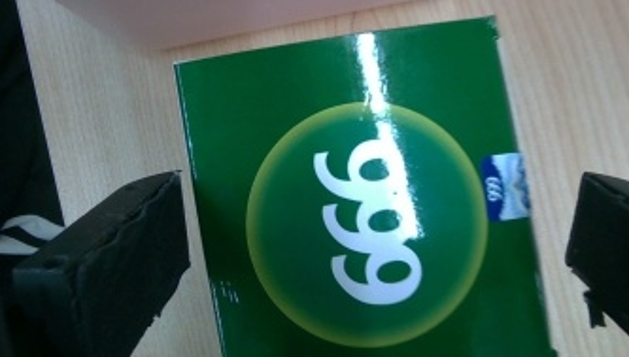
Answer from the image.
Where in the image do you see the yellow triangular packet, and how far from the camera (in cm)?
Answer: yellow triangular packet not visible
Locate a green packet and estimate the distance from the camera (cm).
Answer: (365, 208), 9.1cm
What depth would a depth sensor at the camera report for pixel (603, 157)? Give it in cm.
Answer: 16.9
What depth does the camera see pixel (323, 121) at? Give it in cm.
Answer: 9.1
